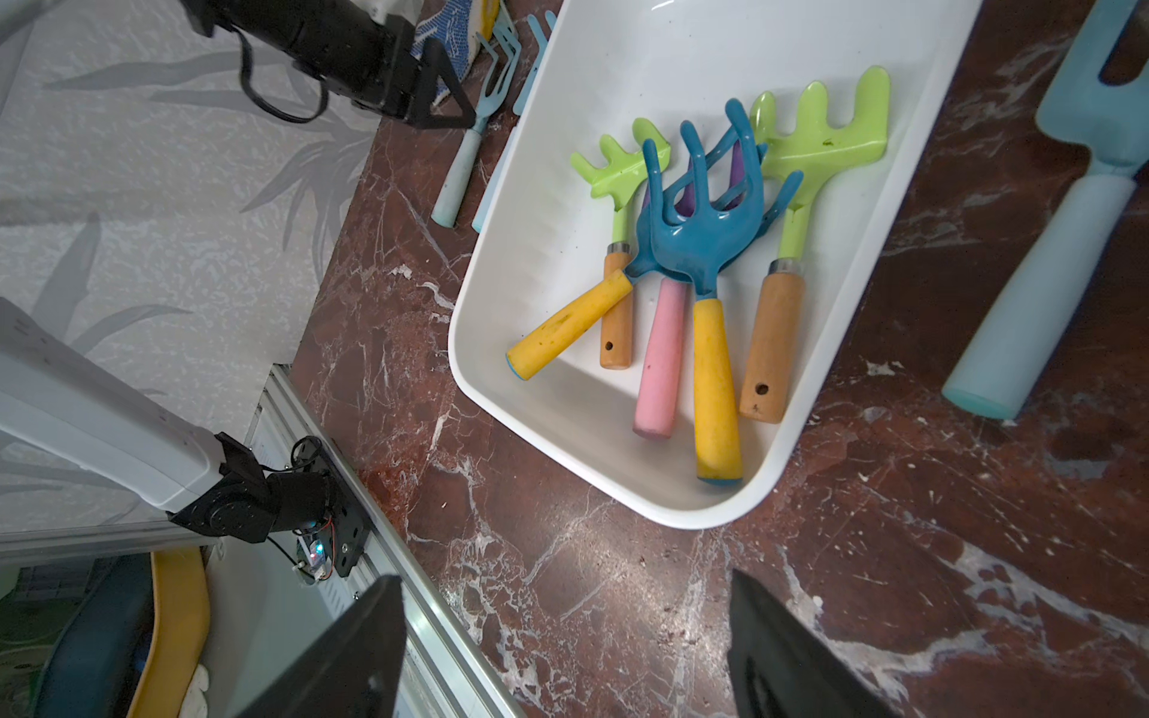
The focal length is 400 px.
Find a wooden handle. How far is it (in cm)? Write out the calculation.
Pixel: (784, 288)
Opposite edges: (760, 420), (786, 273)
Apparent span = sqrt((786 - 760)^2 + (420 - 273)^2) = 149 px
Real span: about 8.0 cm
Distance = focal length * real span / apparent span = 400 * 8.0 / 149 = 21.5 cm
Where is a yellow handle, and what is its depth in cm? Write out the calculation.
Pixel: (576, 318)
Opposite edges: (512, 370), (625, 276)
Apparent span = sqrt((625 - 512)^2 + (370 - 276)^2) = 147 px
Real span: about 10.0 cm
Distance = focal length * real span / apparent span = 400 * 10.0 / 147 = 27.2 cm
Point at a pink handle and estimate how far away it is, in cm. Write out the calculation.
Pixel: (656, 410)
Opposite edges: (651, 439), (676, 281)
Apparent span = sqrt((676 - 651)^2 + (439 - 281)^2) = 160 px
Real span: about 9.9 cm
Distance = focal length * real span / apparent span = 400 * 9.9 / 160 = 24.8 cm
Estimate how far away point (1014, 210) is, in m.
0.197
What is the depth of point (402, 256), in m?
0.519
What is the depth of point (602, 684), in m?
0.273
